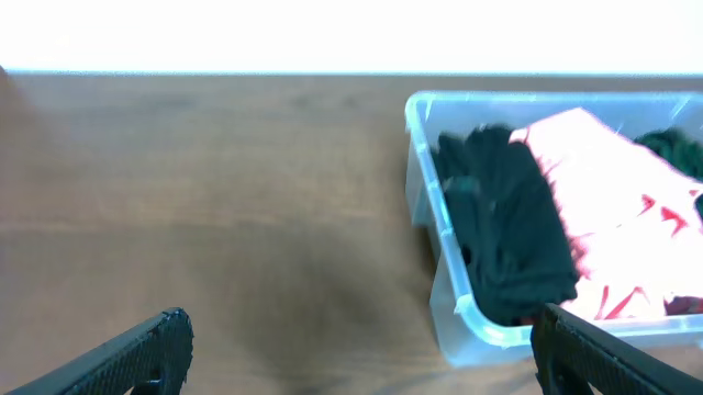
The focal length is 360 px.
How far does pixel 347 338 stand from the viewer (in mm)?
358

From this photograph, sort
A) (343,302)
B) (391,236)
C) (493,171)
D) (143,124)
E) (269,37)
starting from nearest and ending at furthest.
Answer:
(493,171), (343,302), (391,236), (143,124), (269,37)

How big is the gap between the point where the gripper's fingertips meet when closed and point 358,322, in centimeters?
29.0

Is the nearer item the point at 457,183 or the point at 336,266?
the point at 457,183

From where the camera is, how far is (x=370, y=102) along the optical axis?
2.011 feet

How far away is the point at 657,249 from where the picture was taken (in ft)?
0.890

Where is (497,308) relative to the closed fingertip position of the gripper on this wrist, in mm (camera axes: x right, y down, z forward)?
(113, 53, 183)

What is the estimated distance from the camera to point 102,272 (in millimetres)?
388

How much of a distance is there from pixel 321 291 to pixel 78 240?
292mm

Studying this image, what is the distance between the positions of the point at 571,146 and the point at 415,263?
0.205 m

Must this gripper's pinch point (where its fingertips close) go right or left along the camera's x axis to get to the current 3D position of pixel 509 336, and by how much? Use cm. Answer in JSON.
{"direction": "right", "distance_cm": 10.5}

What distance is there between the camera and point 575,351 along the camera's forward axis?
0.077 metres

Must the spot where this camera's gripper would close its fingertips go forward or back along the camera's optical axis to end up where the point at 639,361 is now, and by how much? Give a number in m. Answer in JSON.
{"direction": "back", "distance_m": 0.032}

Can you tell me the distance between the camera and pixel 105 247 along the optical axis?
0.408 metres

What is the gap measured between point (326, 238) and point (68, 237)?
0.993 feet

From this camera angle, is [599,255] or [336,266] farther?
[336,266]

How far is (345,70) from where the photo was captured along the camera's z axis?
2.173 feet

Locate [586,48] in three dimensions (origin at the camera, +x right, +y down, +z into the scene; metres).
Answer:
(0.426, -0.274, 0.648)

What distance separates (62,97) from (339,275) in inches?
22.18

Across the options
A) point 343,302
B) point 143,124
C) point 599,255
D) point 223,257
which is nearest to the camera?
point 599,255

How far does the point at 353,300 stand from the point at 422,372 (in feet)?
0.322

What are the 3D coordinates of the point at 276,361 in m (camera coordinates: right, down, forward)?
(-0.074, 0.157, 0.340)

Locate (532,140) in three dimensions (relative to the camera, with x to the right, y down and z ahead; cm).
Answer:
(19.2, -6.2, 38.2)

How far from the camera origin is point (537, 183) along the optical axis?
33.8 centimetres

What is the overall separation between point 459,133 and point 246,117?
333 millimetres

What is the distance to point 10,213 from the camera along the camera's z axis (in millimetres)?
432
